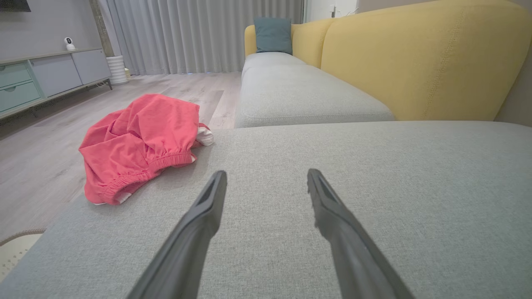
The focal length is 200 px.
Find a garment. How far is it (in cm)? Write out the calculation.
Position in the image: (139, 143)
Opposite edges: (86, 175), (199, 111)
Apparent size = √((199 - 86)² + (175 - 111)²) = 130 px
Real size ≈ 19.8 cm
Distance from the camera = focal length × real size / apparent size = 200 × 19.8 / 130 = 30.5 cm
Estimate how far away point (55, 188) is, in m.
0.897
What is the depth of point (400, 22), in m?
0.723
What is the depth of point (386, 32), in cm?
78.9
